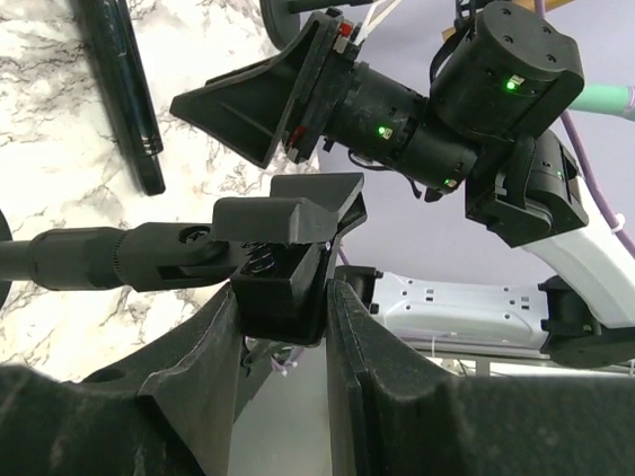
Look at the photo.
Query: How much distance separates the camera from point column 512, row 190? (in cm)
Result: I'd estimate 29.7 cm.
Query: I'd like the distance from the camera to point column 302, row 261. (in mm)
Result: It's 133 mm away.
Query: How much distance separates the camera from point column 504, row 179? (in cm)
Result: Maybe 30.2 cm.
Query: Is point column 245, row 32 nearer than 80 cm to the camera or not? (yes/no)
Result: Yes.
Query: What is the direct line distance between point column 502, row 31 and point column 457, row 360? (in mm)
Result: The distance is about 637 mm.
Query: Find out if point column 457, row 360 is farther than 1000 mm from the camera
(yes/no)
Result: No.
